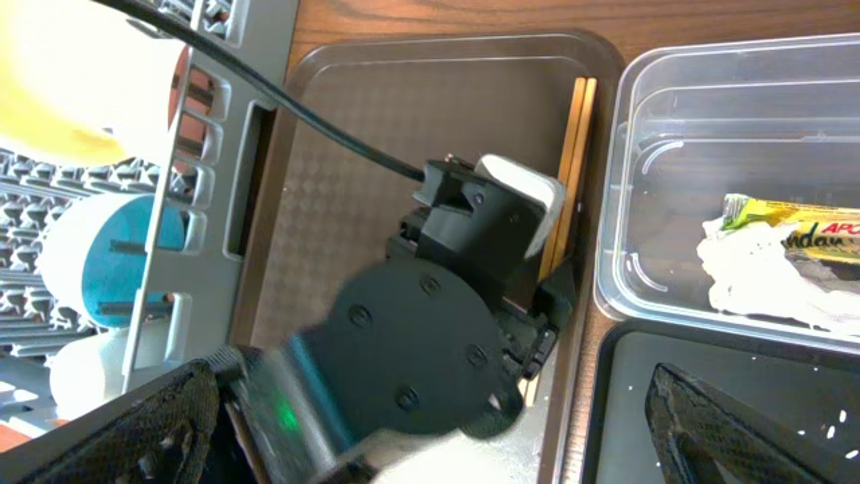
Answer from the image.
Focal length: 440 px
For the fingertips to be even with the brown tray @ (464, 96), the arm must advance 30.3 centimetres.
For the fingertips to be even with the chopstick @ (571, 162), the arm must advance 23.7 centimetres.
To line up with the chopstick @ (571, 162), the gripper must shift right.
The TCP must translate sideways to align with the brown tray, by 2.9 centimetres to the right.
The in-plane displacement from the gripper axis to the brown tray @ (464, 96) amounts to 2.9 centimetres to the right and 3.0 centimetres up.
